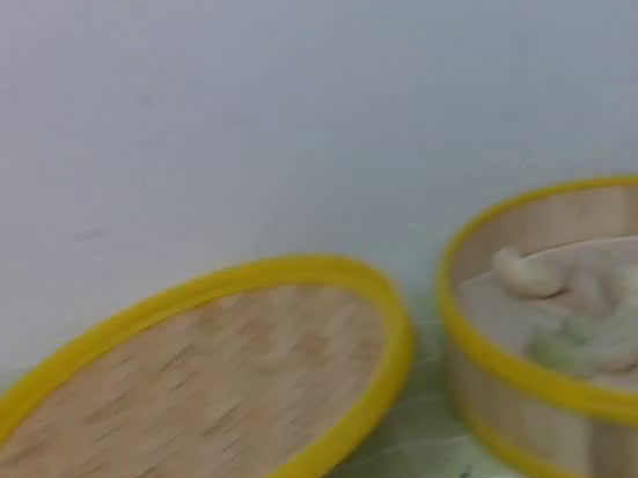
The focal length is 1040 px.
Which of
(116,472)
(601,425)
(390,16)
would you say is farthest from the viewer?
(390,16)

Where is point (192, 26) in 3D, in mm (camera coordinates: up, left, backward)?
(118, 69, -599)

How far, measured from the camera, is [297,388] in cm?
55.2

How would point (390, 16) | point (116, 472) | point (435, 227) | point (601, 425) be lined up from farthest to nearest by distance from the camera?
1. point (435, 227)
2. point (390, 16)
3. point (116, 472)
4. point (601, 425)

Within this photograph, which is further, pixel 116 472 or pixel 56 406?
pixel 56 406

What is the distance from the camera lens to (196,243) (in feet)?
2.187

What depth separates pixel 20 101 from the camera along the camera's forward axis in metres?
0.600

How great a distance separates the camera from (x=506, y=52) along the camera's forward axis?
64.7 centimetres

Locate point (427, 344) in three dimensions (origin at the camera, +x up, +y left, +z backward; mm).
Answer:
(-66, -68, -647)

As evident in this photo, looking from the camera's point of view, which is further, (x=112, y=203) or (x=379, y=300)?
(x=112, y=203)

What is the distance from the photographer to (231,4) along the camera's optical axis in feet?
1.957

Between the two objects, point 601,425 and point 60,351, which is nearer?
point 601,425

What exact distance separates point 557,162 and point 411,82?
122 millimetres

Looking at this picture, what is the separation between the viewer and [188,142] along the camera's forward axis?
63.3cm

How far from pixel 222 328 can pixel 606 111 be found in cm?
28.6

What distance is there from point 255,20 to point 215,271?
0.165m

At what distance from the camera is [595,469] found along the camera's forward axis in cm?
49.4

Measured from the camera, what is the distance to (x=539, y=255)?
2.200ft

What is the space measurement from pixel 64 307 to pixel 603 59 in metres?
0.375

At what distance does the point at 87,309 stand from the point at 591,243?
1.081 ft

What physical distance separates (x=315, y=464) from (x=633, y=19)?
37.2 cm

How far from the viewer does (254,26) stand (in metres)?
0.606

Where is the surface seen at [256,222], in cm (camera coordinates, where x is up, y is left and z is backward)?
(1.0, 3.9, -66.8)
